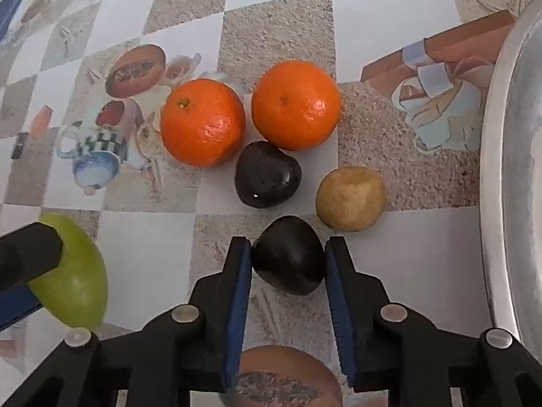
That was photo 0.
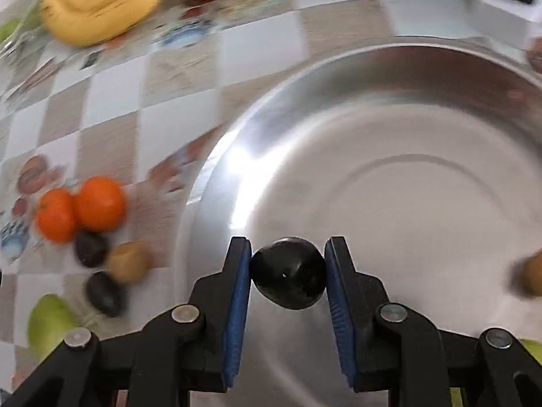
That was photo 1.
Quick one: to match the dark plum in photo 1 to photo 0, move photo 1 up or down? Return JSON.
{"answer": "up"}

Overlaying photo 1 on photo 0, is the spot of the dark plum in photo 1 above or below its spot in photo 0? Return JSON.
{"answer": "below"}

